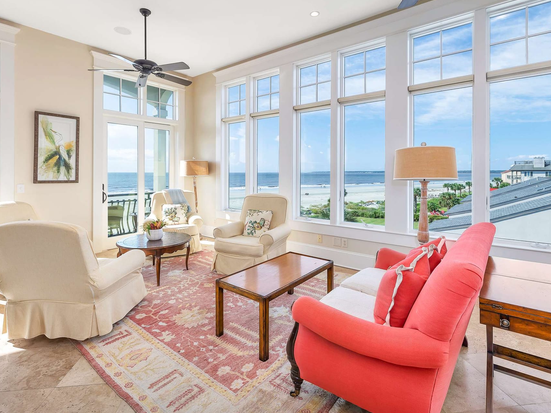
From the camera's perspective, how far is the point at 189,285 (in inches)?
128

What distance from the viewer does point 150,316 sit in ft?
8.39

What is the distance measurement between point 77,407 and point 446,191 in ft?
12.3

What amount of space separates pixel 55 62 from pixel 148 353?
4.22m

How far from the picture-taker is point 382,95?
3.69m

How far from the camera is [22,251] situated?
6.36 ft

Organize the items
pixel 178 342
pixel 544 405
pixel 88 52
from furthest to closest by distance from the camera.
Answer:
1. pixel 88 52
2. pixel 178 342
3. pixel 544 405

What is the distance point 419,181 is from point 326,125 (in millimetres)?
1577

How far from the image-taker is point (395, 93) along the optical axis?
3.55m

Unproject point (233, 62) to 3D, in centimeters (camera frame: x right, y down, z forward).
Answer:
(-73, -251, 509)

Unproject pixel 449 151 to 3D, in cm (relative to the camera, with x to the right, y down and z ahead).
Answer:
(158, -50, 271)

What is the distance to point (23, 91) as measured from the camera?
374cm

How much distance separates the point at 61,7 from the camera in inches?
132

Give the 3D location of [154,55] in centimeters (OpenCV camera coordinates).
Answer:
(-197, -244, 470)

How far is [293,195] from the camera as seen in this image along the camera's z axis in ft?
14.9

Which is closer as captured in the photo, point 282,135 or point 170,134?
point 282,135

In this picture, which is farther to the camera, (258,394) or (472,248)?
(258,394)

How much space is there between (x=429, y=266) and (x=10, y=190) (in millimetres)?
4707

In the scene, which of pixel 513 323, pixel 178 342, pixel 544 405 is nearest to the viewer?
pixel 513 323

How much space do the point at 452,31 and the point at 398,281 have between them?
333 centimetres

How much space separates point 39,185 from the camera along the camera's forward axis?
396 cm

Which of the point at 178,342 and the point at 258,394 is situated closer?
the point at 258,394

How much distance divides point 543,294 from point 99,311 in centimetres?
263
